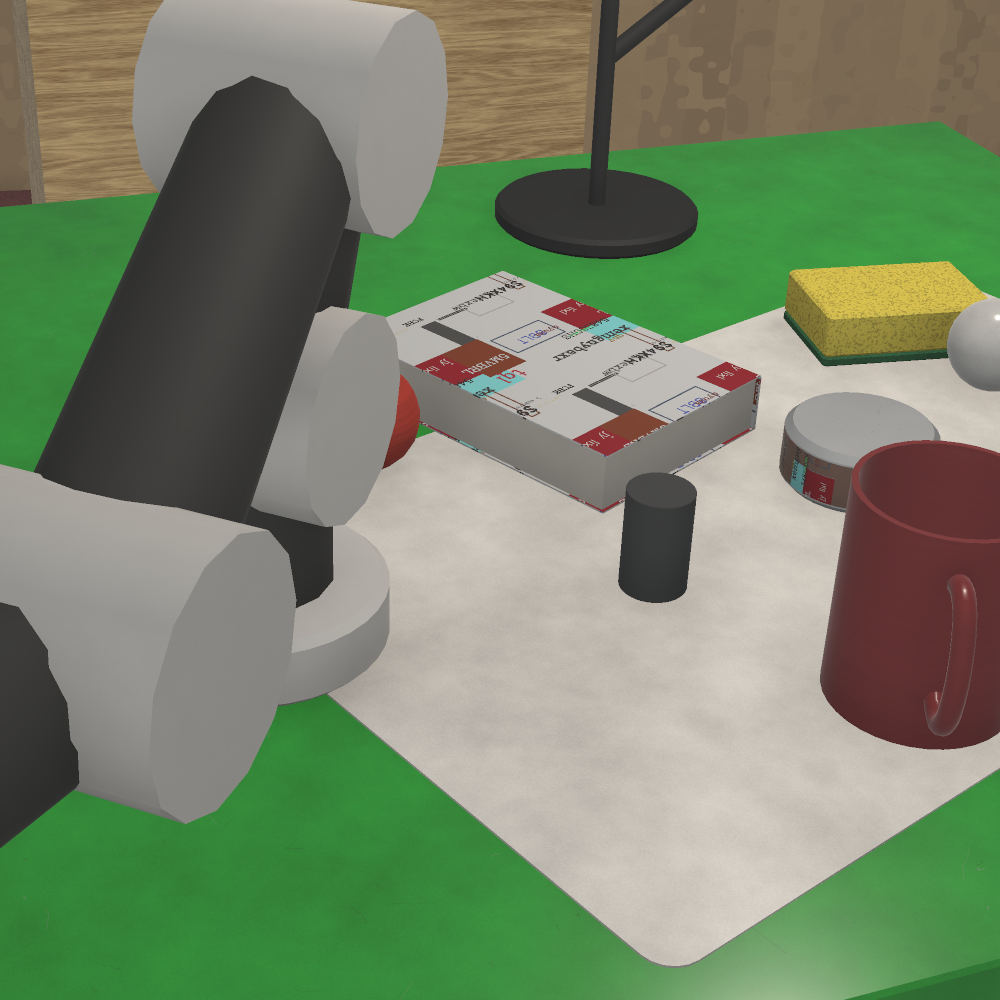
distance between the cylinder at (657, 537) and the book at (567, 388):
16.5cm
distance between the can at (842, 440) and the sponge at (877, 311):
17.7cm
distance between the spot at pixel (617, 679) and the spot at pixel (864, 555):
13.3cm
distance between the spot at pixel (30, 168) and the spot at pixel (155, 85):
213.6cm
